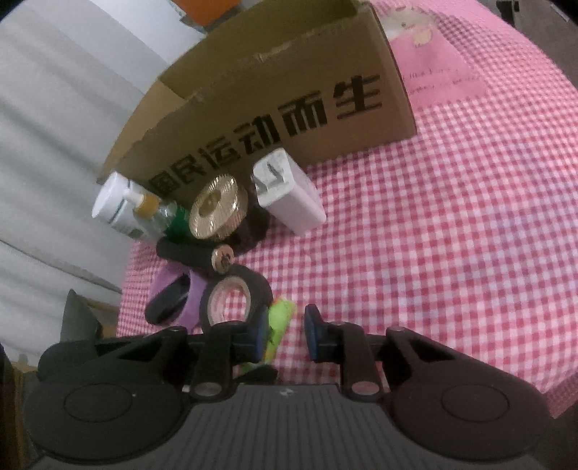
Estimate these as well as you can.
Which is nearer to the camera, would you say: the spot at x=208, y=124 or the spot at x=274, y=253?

the spot at x=208, y=124

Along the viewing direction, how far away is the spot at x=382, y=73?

0.129 m

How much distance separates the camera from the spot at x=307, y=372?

0.155 m

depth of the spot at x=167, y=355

0.068 m

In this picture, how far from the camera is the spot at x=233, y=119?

0.172 m

